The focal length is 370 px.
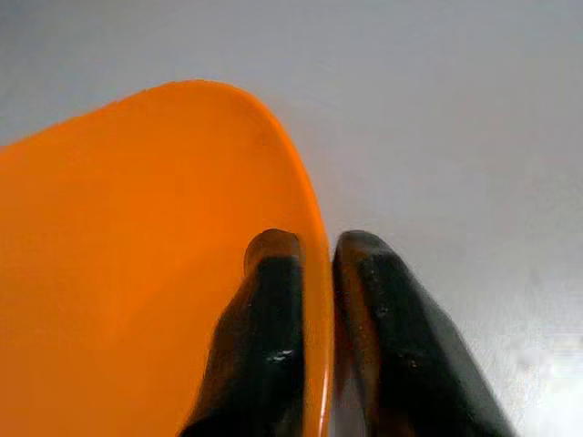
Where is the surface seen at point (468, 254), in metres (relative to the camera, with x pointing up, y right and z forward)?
(-0.010, 0.047, 0.097)

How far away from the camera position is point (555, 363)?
0.080 metres

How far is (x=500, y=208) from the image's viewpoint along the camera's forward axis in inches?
3.93

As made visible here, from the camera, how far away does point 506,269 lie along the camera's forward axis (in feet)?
0.303

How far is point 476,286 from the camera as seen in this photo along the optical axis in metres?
0.093

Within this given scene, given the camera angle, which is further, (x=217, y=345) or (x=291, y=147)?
(x=291, y=147)

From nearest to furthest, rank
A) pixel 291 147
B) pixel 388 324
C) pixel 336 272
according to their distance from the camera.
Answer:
pixel 388 324, pixel 336 272, pixel 291 147

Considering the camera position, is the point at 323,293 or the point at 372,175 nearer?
the point at 323,293

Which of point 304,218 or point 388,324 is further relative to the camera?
point 304,218

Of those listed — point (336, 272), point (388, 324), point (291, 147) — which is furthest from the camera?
point (291, 147)

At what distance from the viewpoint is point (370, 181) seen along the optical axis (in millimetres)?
116

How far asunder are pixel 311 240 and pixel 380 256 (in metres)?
0.020

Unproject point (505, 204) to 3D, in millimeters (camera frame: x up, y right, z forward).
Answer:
(3, 58, 100)

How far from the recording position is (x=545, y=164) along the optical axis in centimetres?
10.2

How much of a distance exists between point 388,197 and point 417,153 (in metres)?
0.018

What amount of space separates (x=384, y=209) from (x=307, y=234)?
0.096 feet

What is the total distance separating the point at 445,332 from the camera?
0.206 ft

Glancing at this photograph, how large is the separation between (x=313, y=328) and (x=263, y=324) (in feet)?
0.041

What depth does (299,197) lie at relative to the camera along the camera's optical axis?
0.326ft

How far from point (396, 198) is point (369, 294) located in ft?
0.161

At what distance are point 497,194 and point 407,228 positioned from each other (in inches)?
1.03

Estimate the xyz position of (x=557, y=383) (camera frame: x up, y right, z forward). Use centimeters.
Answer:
(-3.6, 5.7, 7.9)

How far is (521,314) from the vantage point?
0.285 ft
